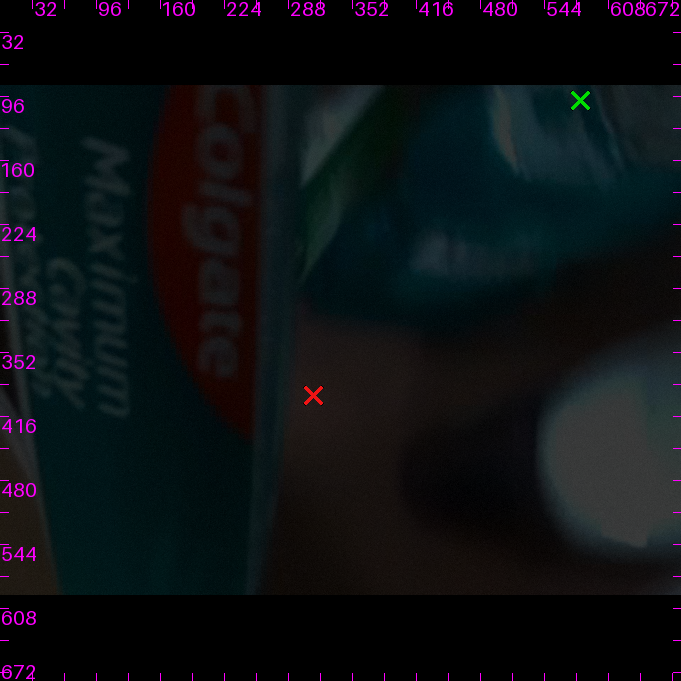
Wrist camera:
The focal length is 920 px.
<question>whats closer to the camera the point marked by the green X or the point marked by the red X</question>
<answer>The point marked by the green X</answer>
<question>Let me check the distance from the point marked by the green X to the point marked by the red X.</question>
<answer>6 inches</answer>
